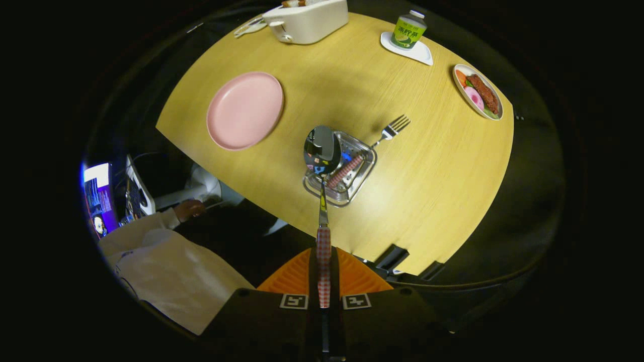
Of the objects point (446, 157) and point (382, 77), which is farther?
point (446, 157)

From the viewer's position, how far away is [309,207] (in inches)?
13.54

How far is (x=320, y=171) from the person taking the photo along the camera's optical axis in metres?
0.195

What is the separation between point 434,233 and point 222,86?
27.78 inches

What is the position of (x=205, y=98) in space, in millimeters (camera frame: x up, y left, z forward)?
(286, 338, 299)

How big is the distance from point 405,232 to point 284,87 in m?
0.458

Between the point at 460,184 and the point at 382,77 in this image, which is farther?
the point at 460,184

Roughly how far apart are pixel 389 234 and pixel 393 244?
0.121ft

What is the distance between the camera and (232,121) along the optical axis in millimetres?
306

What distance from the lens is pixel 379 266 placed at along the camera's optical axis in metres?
0.346

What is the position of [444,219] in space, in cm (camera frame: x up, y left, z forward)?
(-9.0, -29.1, 32.4)

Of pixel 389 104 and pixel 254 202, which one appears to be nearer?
pixel 389 104

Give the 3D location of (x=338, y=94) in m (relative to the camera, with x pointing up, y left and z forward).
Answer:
(0.215, -0.024, 0.280)

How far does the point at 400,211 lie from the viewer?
32.5 centimetres

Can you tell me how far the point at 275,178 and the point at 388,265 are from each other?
35.6cm

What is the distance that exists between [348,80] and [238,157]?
307 millimetres

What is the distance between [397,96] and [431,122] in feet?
0.319

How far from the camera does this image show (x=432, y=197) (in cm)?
31.3

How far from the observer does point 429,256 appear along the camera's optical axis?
0.352m

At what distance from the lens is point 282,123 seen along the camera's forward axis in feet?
1.001

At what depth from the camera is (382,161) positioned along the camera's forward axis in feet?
0.995
